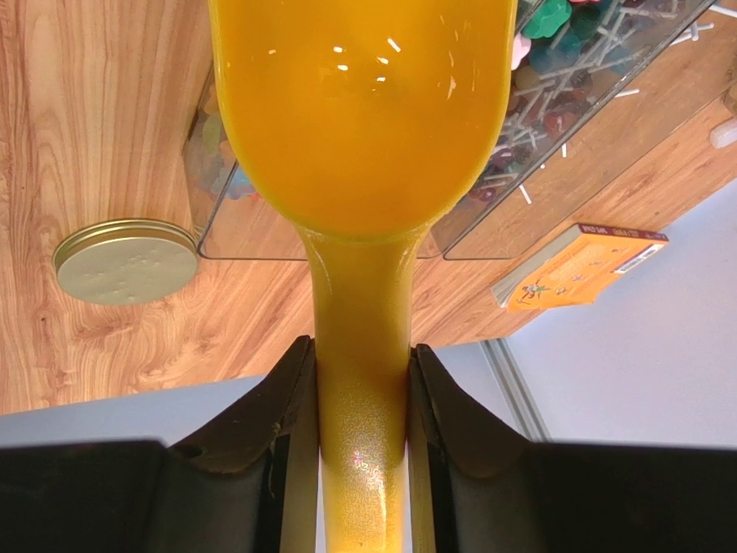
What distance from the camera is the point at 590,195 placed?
0.482 m

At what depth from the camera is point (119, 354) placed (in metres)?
0.455

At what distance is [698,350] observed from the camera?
0.638m

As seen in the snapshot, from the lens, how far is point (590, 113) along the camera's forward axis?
254mm

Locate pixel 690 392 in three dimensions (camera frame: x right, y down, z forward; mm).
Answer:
(399, 143, 647)

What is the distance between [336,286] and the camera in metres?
0.110

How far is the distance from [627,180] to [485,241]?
0.454 ft

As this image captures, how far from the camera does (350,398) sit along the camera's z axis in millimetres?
115

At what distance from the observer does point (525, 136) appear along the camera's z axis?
0.298 metres

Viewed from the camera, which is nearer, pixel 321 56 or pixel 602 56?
pixel 321 56

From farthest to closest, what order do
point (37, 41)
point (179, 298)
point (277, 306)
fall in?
point (277, 306) → point (179, 298) → point (37, 41)

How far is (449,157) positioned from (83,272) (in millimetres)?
287

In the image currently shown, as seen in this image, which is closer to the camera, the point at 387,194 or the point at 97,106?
the point at 387,194

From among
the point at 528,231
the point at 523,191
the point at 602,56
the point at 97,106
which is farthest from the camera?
the point at 528,231

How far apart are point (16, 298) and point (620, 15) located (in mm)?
384

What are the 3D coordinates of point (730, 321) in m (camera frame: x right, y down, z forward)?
(0.420, 0.052, 0.605)

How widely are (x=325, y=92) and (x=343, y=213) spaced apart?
2.2 centimetres

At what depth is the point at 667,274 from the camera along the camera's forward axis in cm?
65.8

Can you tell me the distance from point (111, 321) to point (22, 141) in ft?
0.638

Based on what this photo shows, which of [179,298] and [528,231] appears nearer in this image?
[179,298]

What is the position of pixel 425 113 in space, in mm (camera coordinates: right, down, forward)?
(11, -30, 98)

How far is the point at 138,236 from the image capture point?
1.003 ft

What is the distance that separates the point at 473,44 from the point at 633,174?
43.8cm
